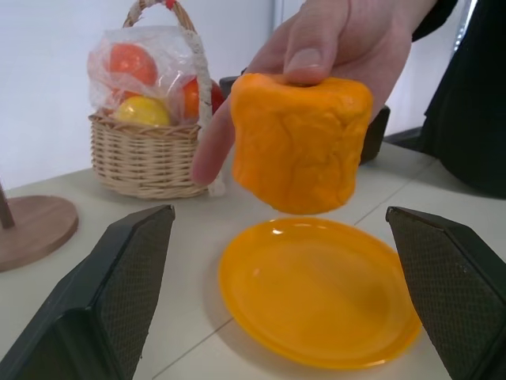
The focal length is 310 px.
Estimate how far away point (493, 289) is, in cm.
6.0
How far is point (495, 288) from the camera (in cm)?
6.0
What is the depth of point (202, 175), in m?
0.181
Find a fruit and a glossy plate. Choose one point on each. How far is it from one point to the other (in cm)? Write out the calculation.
Fruit: pixel (141, 110), depth ≈ 39.5 cm
Glossy plate: pixel (315, 288), depth ≈ 30.9 cm
Offset in the image plane ≈ 28.5 cm
Depth offset = 39.5 - 30.9 = 8.6 cm
Straight-line distance = √(offset in the image plane² + depth offset²) = √(28.5² + 8.6²) = 29.8 cm
